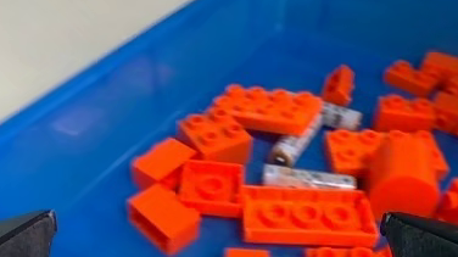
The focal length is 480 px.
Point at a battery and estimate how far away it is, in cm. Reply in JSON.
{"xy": [277, 176], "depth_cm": 24.5}
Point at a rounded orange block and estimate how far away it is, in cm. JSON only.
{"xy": [401, 173], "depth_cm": 22.2}
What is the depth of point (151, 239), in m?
0.23
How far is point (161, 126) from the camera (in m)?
0.29
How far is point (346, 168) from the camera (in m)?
0.25
